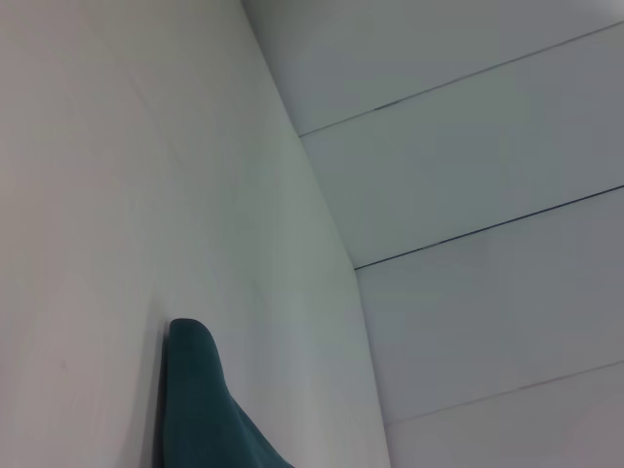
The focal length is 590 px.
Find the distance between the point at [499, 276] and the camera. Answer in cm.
119.4 cm.

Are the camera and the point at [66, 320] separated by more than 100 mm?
Yes

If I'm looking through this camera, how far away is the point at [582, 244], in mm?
It's roughly 1170 mm from the lens.

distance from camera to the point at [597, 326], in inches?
41.7 in, roughly.

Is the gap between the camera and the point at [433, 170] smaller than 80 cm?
No

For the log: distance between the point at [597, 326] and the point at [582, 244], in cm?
They're about 18.3 cm apart.

